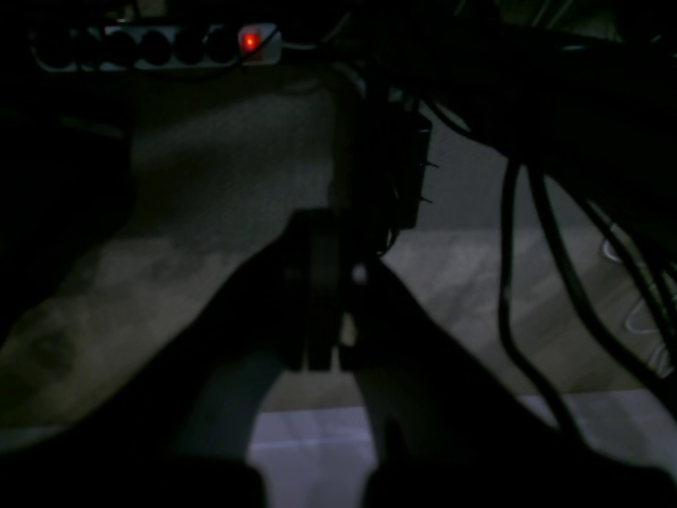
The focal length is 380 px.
the power strip located at [159, 46] or the surface at [467, 279] nearer camera: The power strip located at [159, 46]
lens-to-surface at [558, 356] distance: 105.6 cm
camera range to the surface at [550, 317]: 97.2 cm
the surface at [577, 343] distance from lens: 103.6 cm
